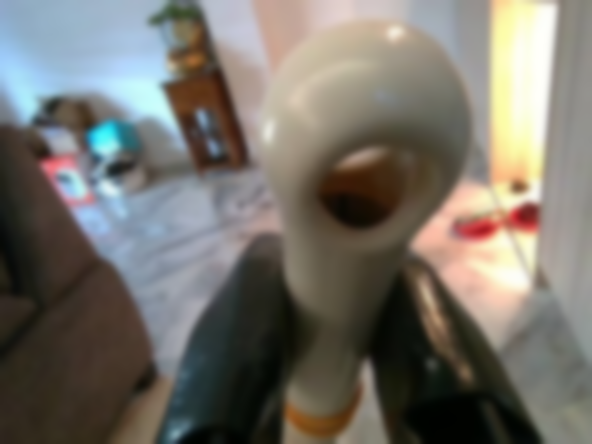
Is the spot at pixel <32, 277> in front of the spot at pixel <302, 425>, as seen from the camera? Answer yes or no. No
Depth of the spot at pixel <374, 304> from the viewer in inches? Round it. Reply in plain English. The spot at pixel <374, 304> lies at roughly 3 in from the camera.
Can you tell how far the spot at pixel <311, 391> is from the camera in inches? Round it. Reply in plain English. Measured from the camera, the spot at pixel <311, 391> is 4 in away.
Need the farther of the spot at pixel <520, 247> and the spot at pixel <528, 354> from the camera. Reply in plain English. Between the spot at pixel <520, 247> and the spot at pixel <528, 354>, the one lying at greater depth is the spot at pixel <520, 247>.
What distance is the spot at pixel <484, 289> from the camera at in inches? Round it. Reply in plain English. The spot at pixel <484, 289> has a depth from the camera of 44 in.
